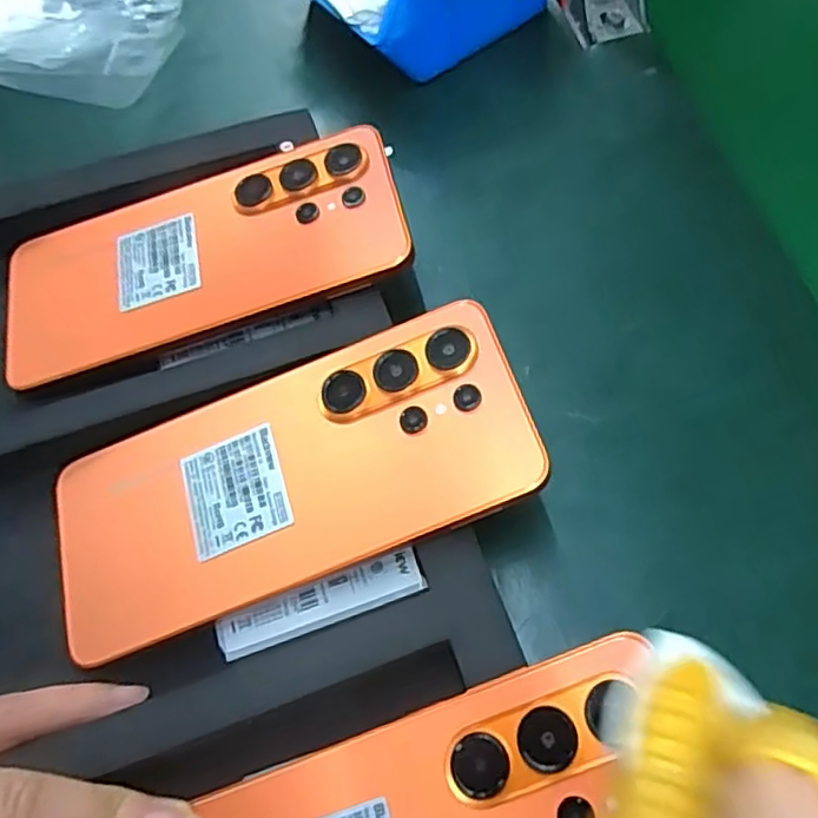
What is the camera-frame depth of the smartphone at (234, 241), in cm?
28.6
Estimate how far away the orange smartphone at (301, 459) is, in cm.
24.0
